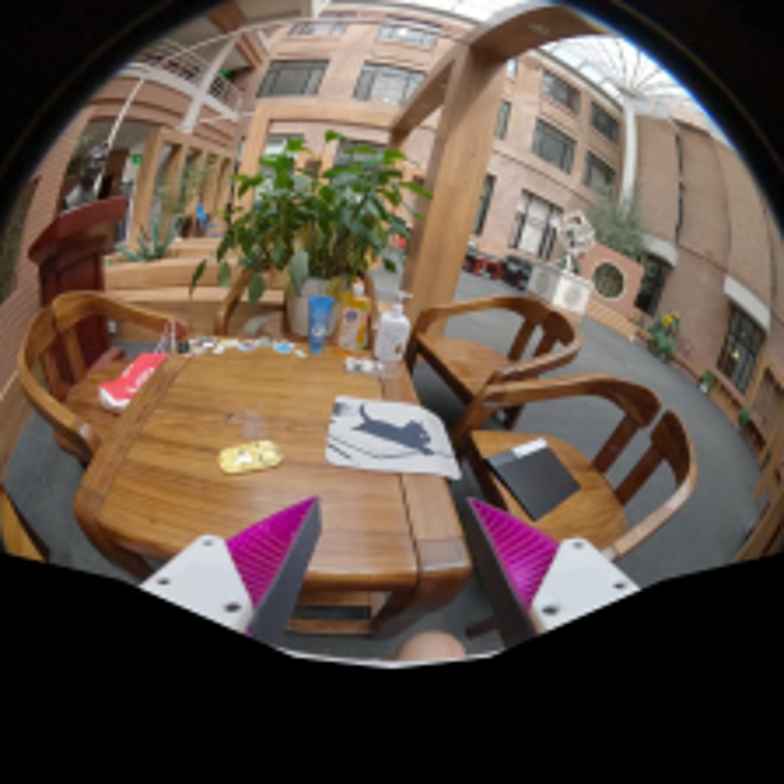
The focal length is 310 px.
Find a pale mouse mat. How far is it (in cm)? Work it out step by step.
Pixel: (386, 439)
Edges: (331, 430), (449, 443)
Apparent size = sqrt((449 - 331)^2 + (443 - 430)^2) = 119 px
Real size ≈ 24.2 cm
Distance = focal length * real size / apparent size = 310 * 24.2 / 119 = 63.0 cm
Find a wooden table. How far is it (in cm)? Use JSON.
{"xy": [211, 491], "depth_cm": 39.5}
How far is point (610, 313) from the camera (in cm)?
599.5
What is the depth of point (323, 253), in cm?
111.0
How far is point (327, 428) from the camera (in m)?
0.585
